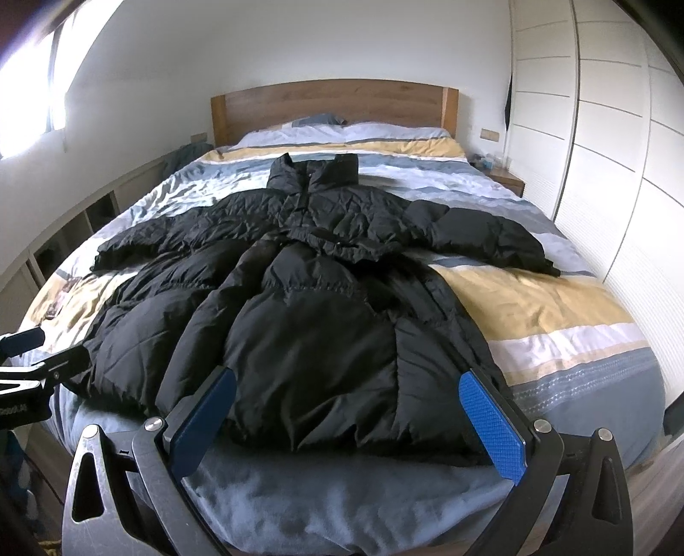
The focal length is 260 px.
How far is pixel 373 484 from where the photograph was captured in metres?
0.191

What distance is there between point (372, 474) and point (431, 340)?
0.146 metres

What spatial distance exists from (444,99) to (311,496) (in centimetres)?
215.8

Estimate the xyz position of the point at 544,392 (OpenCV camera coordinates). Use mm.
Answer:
(257, 131, 255)

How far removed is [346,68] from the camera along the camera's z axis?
1368 millimetres

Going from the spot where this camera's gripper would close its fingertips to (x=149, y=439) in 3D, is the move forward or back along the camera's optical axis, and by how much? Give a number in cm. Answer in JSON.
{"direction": "back", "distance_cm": 7.6}

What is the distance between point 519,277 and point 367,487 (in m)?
0.448

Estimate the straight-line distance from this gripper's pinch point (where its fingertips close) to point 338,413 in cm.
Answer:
8.4

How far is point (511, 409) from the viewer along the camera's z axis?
7.1 centimetres

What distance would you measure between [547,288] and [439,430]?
40.6 centimetres

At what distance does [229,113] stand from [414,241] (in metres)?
1.973

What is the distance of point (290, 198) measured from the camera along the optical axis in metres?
0.609

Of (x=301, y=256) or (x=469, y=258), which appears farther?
(x=469, y=258)

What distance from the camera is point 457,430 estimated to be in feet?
0.573

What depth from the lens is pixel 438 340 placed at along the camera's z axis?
0.266 metres

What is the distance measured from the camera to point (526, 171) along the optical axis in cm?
146.2

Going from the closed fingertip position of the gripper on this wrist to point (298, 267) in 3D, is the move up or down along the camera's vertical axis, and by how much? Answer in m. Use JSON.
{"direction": "up", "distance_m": 0.066}

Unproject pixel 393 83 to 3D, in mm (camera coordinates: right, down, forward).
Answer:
(320, -1486, 1419)

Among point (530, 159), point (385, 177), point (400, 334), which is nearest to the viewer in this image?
point (400, 334)

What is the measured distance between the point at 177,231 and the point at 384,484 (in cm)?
62.2

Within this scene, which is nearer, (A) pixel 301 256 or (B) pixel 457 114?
(A) pixel 301 256

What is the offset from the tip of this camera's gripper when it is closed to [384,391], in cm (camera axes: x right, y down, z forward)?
(2.9, 4.7, 8.1)

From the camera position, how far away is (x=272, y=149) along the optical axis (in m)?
1.404

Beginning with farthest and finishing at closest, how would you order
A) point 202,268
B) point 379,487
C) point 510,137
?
point 510,137 → point 202,268 → point 379,487

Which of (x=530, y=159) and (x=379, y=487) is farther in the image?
(x=530, y=159)

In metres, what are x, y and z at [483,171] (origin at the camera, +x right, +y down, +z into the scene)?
(0.974, -0.869, 1.569)

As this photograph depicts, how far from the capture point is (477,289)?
403 millimetres
